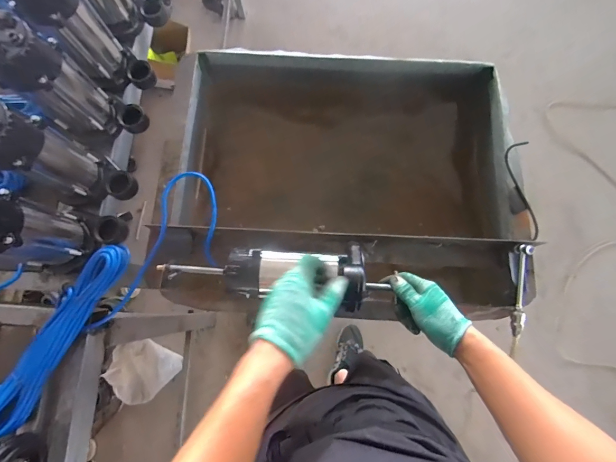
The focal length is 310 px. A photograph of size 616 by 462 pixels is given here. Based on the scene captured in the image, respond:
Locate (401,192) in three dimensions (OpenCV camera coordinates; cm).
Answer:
(22.3, -9.2, 72.9)

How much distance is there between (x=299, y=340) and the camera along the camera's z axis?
0.349 meters

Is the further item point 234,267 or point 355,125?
point 355,125

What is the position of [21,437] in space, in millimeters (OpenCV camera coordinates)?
(-488, 352, 524)

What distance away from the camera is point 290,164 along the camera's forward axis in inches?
33.51

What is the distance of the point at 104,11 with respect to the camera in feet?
2.152

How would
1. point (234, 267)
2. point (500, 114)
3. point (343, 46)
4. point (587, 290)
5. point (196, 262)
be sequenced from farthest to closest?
point (343, 46)
point (587, 290)
point (500, 114)
point (196, 262)
point (234, 267)

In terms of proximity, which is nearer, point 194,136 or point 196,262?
point 196,262

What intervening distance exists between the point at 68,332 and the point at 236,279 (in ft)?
1.075

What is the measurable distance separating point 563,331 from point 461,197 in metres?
1.023

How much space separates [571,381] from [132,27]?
77.18 inches

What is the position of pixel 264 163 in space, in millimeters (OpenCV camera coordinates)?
(-119, -188, 850)

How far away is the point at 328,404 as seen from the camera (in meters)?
0.436

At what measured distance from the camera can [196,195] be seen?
2.412 ft

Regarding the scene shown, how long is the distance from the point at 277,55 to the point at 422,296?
0.630m

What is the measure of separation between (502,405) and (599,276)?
1315 mm

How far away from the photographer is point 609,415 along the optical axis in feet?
4.071

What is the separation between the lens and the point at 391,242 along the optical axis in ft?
2.010

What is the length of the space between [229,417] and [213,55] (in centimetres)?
74.9

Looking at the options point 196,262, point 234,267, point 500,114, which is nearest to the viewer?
point 234,267

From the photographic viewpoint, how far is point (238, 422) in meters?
0.300

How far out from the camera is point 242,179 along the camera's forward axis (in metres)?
0.855

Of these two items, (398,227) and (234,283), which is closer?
(234,283)
